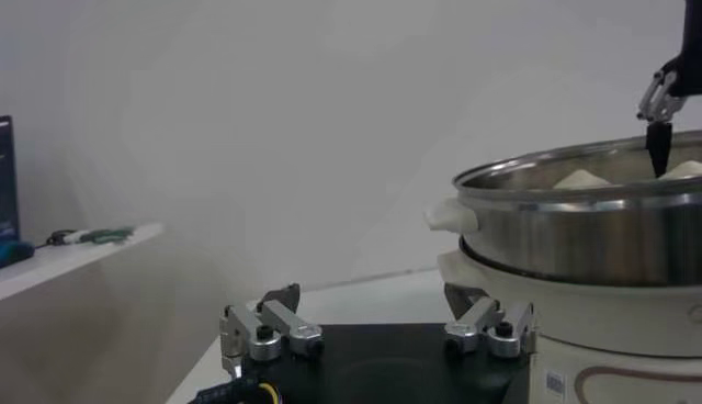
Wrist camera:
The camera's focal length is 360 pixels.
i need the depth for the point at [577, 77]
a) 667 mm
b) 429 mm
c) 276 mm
a

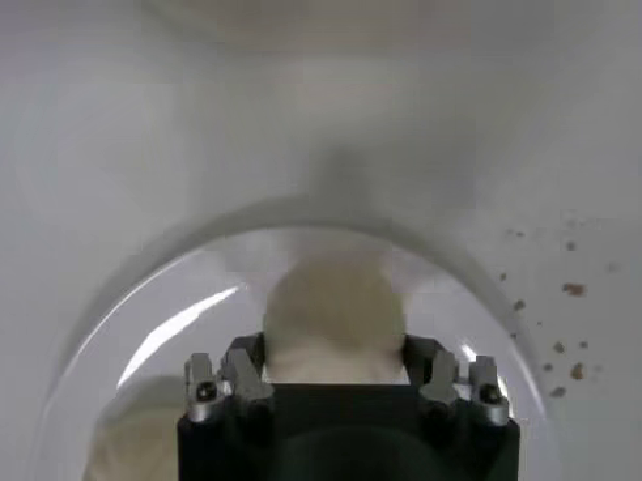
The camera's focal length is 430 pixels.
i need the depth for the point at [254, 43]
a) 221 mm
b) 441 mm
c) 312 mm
c

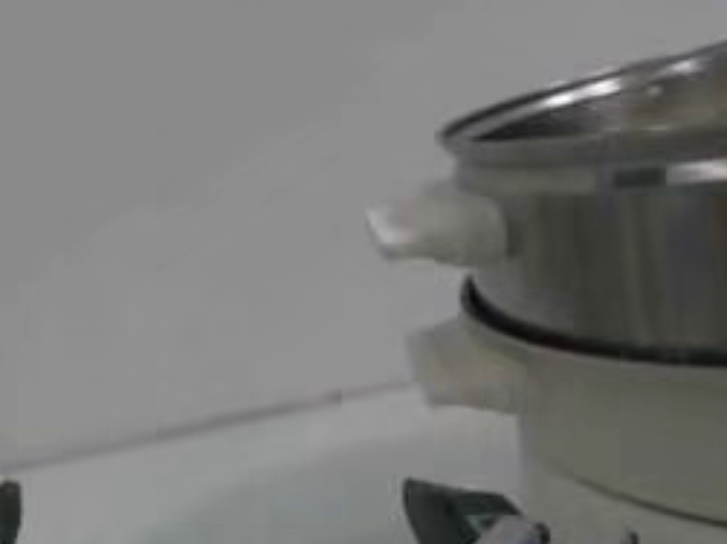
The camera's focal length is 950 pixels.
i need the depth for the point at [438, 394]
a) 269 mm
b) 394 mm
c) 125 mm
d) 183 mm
b

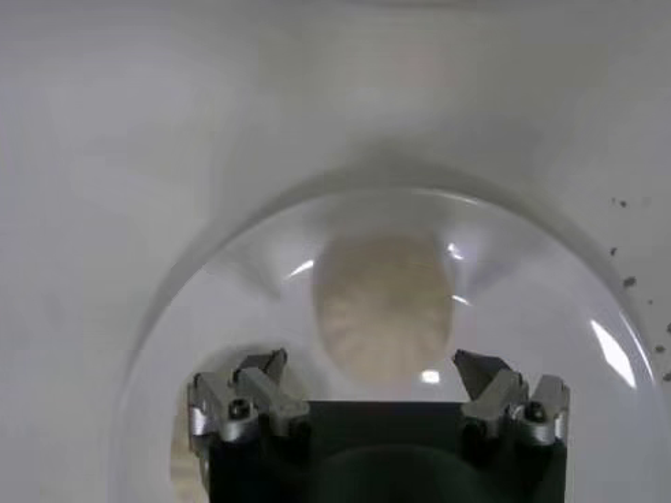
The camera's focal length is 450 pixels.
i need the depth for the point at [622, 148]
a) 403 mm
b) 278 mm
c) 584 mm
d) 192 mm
b

